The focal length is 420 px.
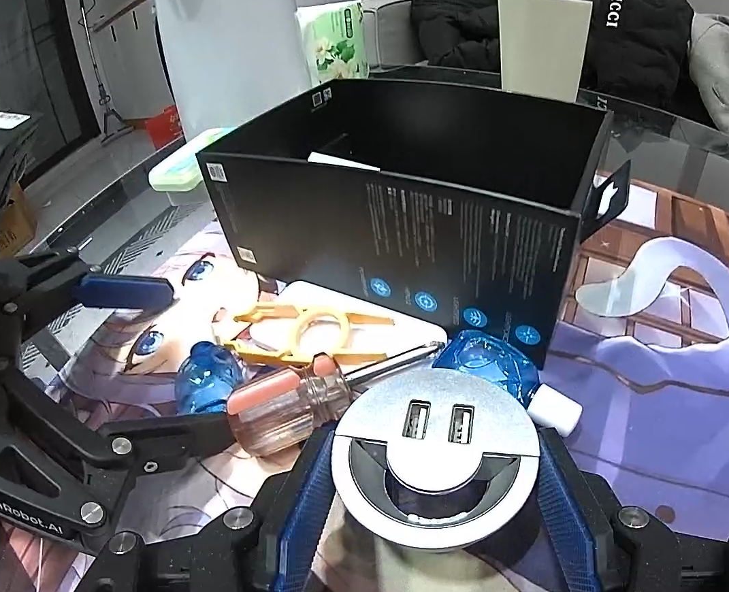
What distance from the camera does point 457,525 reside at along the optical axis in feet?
0.28

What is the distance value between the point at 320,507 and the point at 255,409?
0.05 metres

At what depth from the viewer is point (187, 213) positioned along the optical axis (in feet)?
1.02

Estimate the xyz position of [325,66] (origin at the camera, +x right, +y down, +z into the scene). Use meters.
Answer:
(-0.056, -0.271, 0.440)

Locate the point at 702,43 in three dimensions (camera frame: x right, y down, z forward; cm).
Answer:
(56.2, -48.0, 45.5)

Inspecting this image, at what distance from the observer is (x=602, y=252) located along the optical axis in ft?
0.66

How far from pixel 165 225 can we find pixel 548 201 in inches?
11.04

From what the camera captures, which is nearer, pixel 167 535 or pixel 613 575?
pixel 613 575

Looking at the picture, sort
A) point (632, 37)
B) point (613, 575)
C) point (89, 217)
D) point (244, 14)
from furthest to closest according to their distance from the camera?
1. point (632, 37)
2. point (89, 217)
3. point (244, 14)
4. point (613, 575)

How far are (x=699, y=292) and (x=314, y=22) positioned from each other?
45.6cm

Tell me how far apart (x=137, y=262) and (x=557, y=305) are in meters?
0.28

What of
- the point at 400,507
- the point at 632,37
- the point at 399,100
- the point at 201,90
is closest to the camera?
the point at 400,507

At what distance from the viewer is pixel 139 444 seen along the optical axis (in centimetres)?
12.1

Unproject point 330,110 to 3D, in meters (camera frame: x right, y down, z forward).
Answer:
(-0.026, -0.123, 0.258)

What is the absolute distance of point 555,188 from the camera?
0.711ft

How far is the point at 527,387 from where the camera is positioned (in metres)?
0.14

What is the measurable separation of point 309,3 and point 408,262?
162.9 centimetres

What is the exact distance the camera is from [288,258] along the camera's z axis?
7.90 inches

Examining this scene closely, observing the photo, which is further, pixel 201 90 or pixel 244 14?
pixel 201 90

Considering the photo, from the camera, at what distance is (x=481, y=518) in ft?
0.28

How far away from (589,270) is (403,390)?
0.13 metres

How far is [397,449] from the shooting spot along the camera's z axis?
4.23 inches
